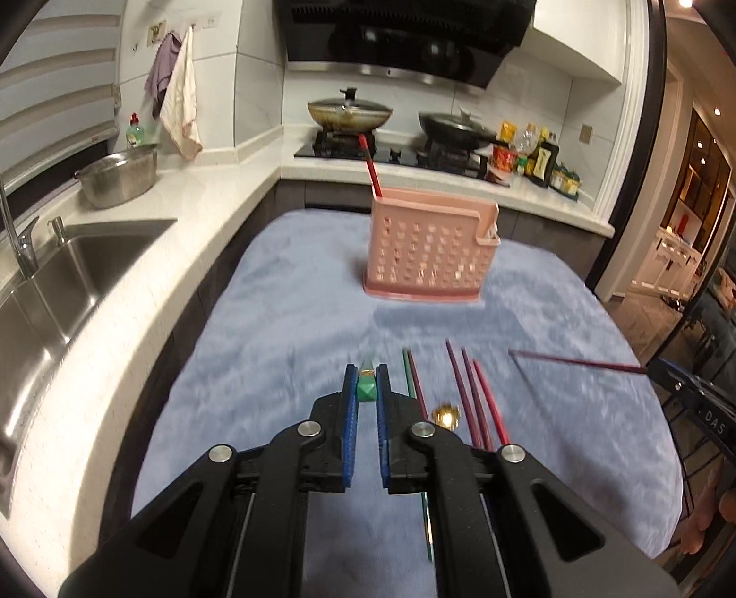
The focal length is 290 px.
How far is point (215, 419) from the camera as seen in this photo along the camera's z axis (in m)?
0.24

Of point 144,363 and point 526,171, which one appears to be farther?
point 526,171

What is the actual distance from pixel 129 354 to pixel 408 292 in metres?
0.37

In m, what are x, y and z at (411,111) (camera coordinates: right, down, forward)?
(0.205, -0.873, 1.142)

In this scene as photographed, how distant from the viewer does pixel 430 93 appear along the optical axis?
107.7 cm

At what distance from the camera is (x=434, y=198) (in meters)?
0.39

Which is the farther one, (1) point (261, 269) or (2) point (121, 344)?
(1) point (261, 269)

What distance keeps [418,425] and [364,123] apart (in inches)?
40.27

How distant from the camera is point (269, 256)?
1.545 feet

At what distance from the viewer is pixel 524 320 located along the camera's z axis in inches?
15.86

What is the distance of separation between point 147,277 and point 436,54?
1.27 m

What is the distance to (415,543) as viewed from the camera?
17.6cm

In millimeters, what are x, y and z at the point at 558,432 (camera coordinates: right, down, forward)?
(223, 156, 259)

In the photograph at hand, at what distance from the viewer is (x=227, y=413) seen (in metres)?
0.24

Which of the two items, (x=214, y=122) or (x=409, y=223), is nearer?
(x=409, y=223)

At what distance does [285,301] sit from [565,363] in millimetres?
409

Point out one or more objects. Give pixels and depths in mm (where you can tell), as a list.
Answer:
- pink perforated utensil holder (430, 252): 377 mm
- gold spoon (448, 413): 270 mm
- green chopstick (366, 392)
- sink (59, 283)
- steel bowl (118, 177)

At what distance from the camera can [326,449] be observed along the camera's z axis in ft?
0.23
